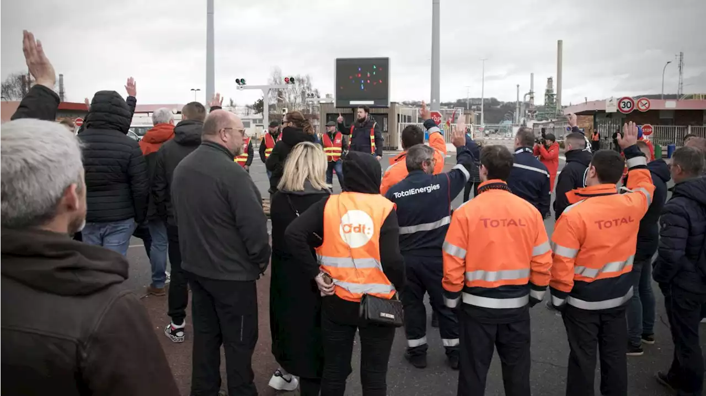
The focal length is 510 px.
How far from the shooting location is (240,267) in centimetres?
342

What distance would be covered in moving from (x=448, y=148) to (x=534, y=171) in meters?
31.6

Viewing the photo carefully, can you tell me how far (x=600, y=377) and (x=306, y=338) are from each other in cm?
243

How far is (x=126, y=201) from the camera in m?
4.77

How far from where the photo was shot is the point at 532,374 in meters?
4.27

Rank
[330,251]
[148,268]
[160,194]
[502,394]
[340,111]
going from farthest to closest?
[340,111] > [148,268] > [160,194] > [502,394] > [330,251]

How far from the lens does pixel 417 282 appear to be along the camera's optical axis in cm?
438

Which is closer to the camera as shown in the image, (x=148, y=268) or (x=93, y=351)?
(x=93, y=351)

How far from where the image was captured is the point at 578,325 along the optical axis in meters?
3.49

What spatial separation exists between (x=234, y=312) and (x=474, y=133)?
165 feet

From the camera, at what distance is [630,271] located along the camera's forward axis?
11.7 ft

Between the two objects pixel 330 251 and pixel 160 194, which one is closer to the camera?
pixel 330 251

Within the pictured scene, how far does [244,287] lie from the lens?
11.3 ft

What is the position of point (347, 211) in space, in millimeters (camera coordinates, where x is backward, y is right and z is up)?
(-3115, -32, -84)

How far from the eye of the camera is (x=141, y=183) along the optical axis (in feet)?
15.7

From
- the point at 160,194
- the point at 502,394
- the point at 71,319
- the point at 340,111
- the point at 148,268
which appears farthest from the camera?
the point at 340,111

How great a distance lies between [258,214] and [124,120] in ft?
6.87

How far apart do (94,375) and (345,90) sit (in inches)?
1038

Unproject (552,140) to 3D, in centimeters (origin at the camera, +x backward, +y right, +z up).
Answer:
(-1066, 416, 121)

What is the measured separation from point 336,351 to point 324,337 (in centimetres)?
12

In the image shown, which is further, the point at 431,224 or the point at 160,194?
the point at 160,194

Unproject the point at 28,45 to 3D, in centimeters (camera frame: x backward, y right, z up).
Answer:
(-300, -191, 89)

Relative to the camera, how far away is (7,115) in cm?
480
